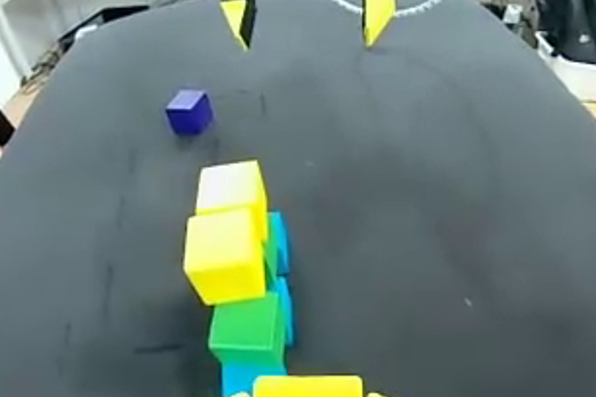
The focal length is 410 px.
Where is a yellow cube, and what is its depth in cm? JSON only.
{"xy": [224, 269], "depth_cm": 17.2}
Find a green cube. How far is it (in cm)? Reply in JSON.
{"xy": [246, 327], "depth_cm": 18.4}
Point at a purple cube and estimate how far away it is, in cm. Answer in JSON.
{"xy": [191, 113], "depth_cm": 34.9}
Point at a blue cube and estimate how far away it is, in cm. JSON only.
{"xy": [238, 376], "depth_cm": 19.6}
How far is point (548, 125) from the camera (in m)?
0.338
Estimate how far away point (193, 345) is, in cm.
24.5
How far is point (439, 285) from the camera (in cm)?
25.3
